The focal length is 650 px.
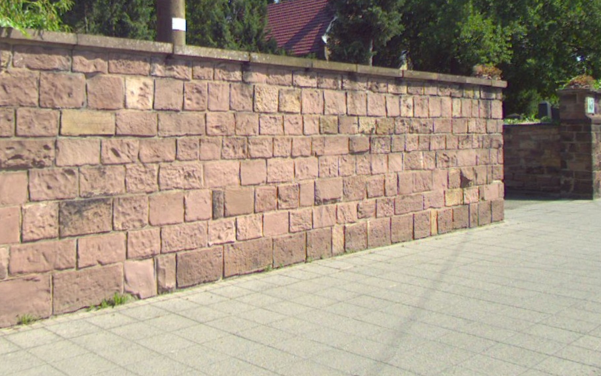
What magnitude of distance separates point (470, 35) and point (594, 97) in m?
12.5

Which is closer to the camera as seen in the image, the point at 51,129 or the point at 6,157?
the point at 6,157

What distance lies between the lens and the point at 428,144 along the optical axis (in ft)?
27.6

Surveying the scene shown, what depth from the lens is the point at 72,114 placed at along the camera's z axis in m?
4.46

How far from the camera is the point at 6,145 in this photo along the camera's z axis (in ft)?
13.3

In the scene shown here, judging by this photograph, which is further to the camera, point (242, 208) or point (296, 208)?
point (296, 208)

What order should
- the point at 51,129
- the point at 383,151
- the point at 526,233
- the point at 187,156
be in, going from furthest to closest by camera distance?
the point at 526,233 → the point at 383,151 → the point at 187,156 → the point at 51,129

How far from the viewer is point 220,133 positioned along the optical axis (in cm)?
562

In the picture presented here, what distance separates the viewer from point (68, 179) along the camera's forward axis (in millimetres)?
4482

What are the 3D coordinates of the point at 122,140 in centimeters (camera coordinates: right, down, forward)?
(-135, -34, 482)

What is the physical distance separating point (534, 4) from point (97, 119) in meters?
28.5

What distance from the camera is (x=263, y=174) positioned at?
6092 millimetres

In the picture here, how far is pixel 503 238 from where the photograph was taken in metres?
8.40

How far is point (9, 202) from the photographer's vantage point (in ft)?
13.5

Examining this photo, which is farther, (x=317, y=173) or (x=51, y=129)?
(x=317, y=173)

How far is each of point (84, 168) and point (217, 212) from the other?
55.3 inches

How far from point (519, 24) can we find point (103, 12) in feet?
56.9

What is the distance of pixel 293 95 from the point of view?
6.39 meters

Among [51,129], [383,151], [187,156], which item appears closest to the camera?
[51,129]

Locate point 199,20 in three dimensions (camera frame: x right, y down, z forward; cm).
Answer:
(-596, -956, 3799)

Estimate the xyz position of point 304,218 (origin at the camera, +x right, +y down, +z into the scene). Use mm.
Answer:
(15, 281, 6564)

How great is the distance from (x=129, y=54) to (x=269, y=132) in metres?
1.73

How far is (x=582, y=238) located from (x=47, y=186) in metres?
6.72
